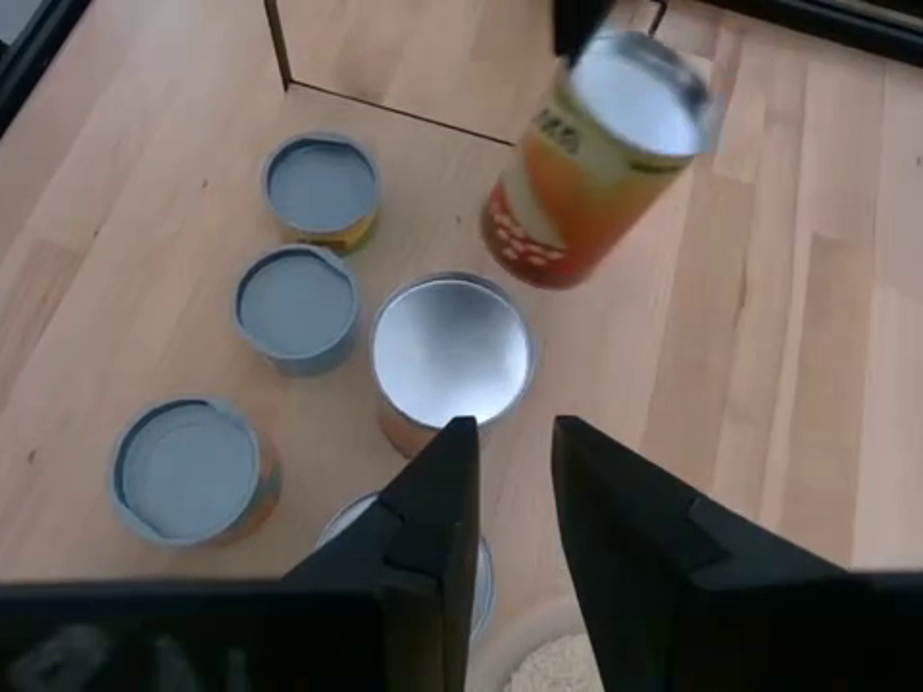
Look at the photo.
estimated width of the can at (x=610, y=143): 5.7 cm
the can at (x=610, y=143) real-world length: 11.5 cm
